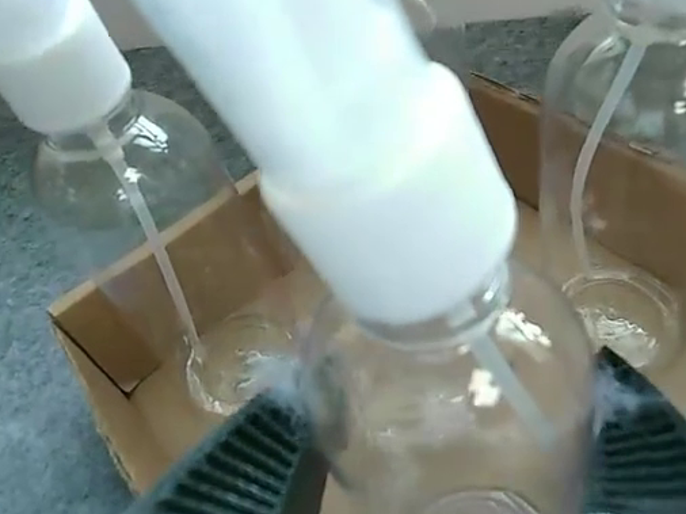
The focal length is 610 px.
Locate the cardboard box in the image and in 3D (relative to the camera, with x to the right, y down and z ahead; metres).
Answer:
[98, 343], at (-0.074, 0.026, 0.188)

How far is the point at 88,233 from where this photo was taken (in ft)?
0.451

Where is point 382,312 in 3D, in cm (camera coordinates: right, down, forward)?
(0.5, 0.6, 7.0)

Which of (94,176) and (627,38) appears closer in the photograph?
(627,38)

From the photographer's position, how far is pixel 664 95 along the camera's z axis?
11.1 cm

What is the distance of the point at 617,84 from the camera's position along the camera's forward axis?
0.114 meters

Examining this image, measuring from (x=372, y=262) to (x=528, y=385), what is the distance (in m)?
0.035

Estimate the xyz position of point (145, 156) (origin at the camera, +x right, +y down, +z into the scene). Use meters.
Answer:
(-0.041, -0.021, 0.132)

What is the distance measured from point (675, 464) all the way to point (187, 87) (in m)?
0.306

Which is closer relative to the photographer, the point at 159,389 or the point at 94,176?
the point at 94,176

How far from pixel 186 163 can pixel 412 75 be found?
0.084 metres

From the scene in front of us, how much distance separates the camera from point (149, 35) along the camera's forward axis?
37.2cm

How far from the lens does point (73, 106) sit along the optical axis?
119 millimetres

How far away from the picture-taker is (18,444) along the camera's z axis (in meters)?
0.201

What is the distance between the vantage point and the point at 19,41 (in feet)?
0.353

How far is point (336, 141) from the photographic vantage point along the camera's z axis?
6.1cm

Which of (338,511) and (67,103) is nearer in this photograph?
(67,103)

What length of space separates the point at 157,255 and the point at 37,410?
0.100 meters
